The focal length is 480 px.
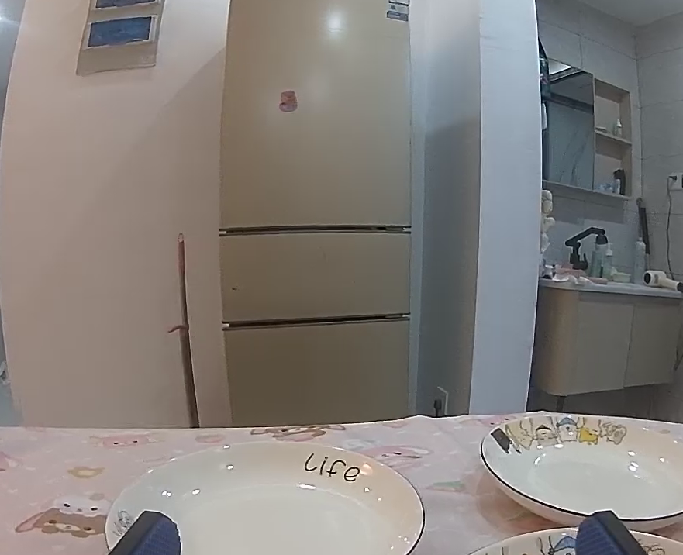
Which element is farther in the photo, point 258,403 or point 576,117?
point 576,117

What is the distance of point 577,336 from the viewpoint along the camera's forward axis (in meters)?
1.578

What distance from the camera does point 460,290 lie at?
1.604m

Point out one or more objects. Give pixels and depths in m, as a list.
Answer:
- beige fridge (315, 201): 1.274 m

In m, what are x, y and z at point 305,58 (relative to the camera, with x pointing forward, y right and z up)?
(1.241, -0.108, 0.621)

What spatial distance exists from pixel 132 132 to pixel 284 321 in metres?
0.978

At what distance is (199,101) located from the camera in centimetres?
165.1

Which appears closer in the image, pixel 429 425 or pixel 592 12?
pixel 429 425

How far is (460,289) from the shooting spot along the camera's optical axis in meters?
1.590

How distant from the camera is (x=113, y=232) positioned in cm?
160.6

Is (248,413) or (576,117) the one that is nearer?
(248,413)

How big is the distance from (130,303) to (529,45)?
66.32 inches

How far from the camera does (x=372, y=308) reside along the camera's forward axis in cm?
132.5

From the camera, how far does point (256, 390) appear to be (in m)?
1.269

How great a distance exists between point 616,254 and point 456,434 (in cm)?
208.8

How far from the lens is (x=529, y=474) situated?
363 millimetres

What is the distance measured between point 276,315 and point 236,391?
23.5 cm

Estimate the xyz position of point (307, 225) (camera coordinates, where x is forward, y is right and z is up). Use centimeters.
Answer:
(127.3, -9.1, 14.1)
